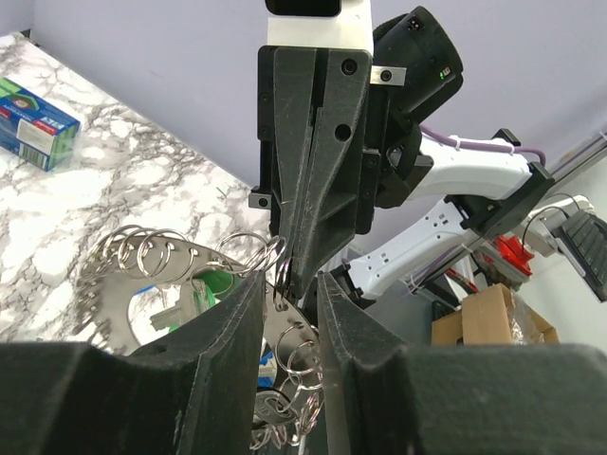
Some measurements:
**Verify: the point at (190, 42) has smaller depth from the camera than the point at (436, 277).**
yes

**Verify: the point at (232, 177) has smaller depth from the camera than the point at (389, 172).**
no

**Verify: the point at (229, 422) has smaller depth from the camera than the point at (563, 327).**
yes

**Estimate the distance from the camera to the point at (511, 339). Tell me briefly.**
That's 66 cm.

**How far is the point at (190, 42) to the point at (229, 422)? Tell me briefly.**
Estimated: 80 cm.

